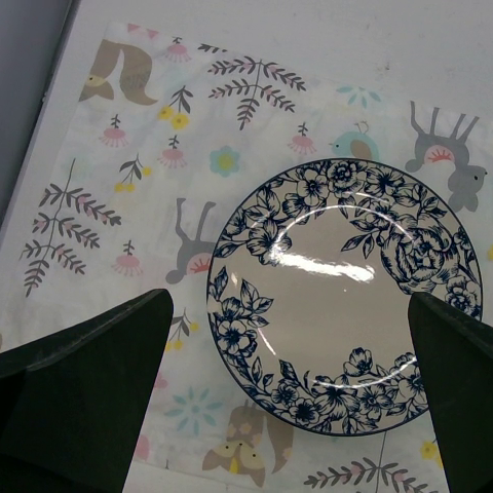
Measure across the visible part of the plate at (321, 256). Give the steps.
Physical span ~ 21.3 cm
Edges: (271, 412), (408, 176)
Apparent span = sqrt((408 - 271)**2 + (412 - 176)**2) = 273 px
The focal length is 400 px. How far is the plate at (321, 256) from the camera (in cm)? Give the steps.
Depth = focal length * physical span / apparent span = 400 * 21.3 / 273 = 31.2 cm
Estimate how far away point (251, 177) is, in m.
0.340
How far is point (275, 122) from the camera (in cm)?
34.9
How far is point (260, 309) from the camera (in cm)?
32.1
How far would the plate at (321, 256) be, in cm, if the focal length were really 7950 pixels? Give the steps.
Depth = focal length * physical span / apparent span = 7950 * 21.3 / 273 = 620.3 cm
